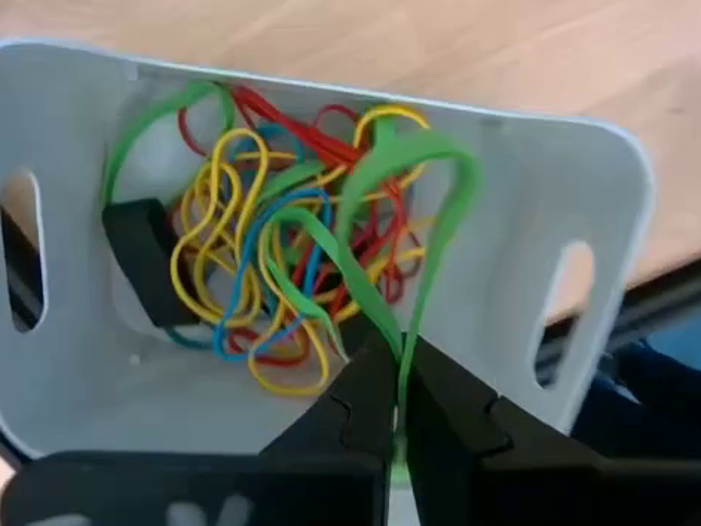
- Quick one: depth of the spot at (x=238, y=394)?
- I'd estimate 20.1 centimeters.
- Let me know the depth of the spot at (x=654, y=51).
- It's about 20.5 centimeters away.
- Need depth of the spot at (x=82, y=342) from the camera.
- Somewhere near 19.0 centimeters.
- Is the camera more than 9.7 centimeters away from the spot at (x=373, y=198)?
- Yes.
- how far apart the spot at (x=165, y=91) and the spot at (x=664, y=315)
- Approximately 26.0 centimeters.
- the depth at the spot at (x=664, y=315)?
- It's about 24.8 centimeters away.
